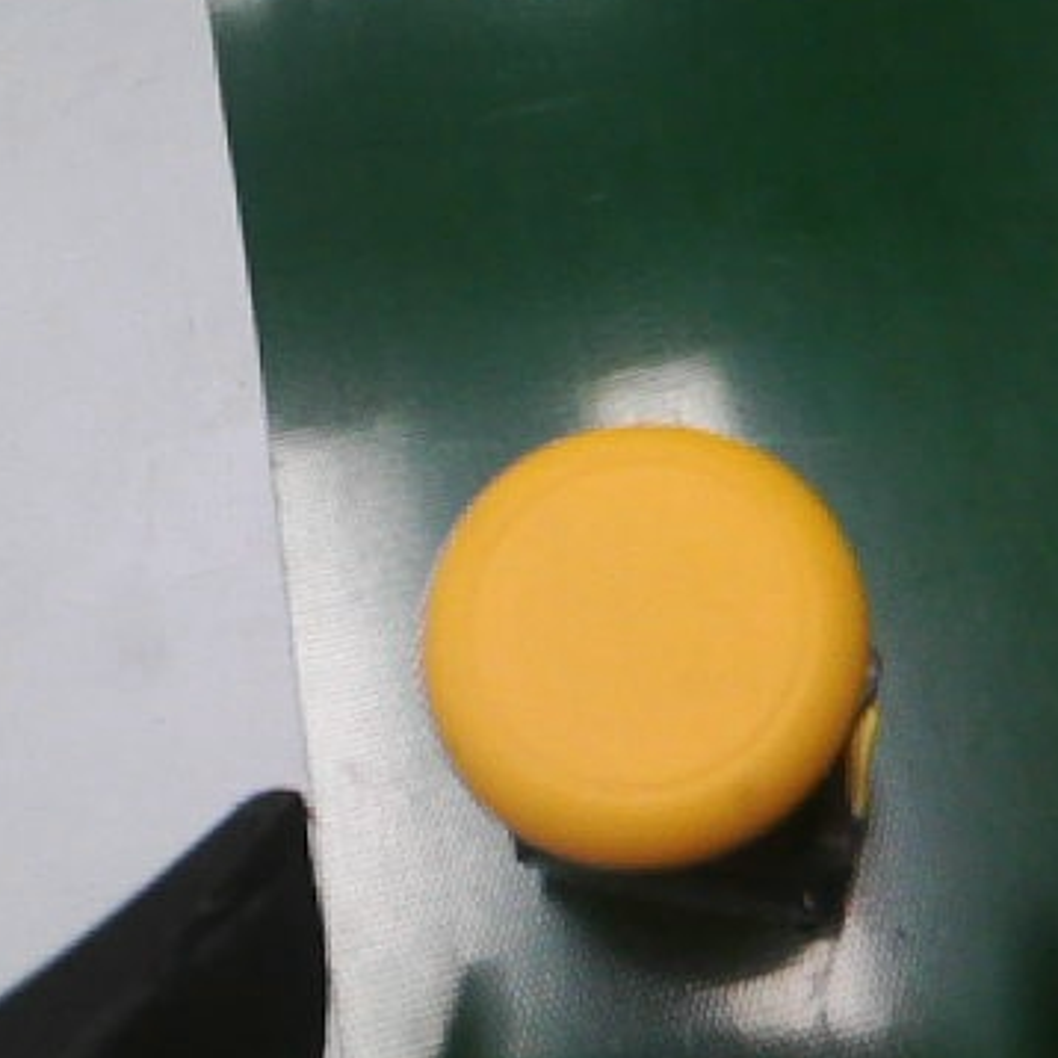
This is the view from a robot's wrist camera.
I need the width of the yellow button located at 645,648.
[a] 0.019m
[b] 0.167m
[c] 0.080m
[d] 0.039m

d

